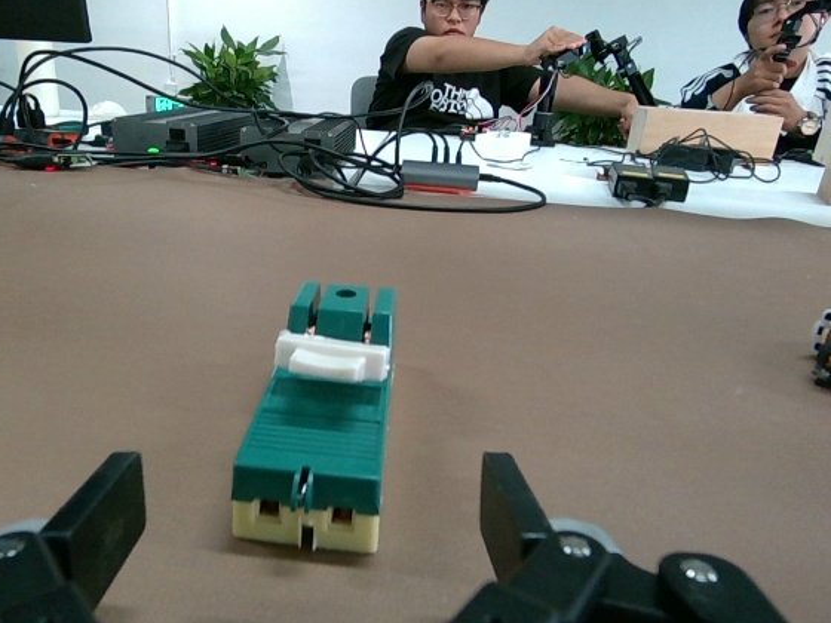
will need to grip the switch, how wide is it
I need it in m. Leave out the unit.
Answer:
0.043
